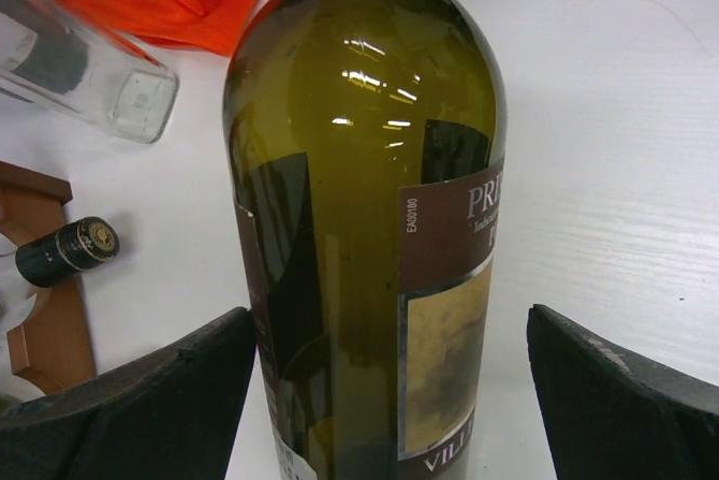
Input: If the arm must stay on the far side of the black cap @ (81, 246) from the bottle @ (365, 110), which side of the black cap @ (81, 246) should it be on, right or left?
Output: left
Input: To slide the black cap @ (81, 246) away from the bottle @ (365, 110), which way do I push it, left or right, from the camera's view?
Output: left
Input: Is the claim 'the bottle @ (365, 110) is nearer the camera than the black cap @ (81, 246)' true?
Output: yes
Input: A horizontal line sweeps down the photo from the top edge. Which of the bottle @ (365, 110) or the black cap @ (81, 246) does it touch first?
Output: the bottle
